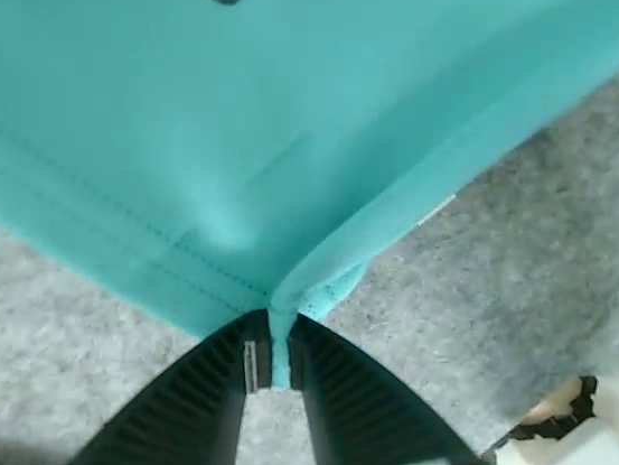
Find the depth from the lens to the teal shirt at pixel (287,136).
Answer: Maybe 11.6 centimetres.
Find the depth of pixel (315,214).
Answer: Maybe 12.5 centimetres.
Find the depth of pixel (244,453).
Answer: Maybe 18.5 centimetres.
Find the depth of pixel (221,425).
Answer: Maybe 9.3 centimetres.
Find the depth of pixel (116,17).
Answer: Maybe 9.9 centimetres.
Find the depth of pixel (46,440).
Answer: Maybe 15.7 centimetres.
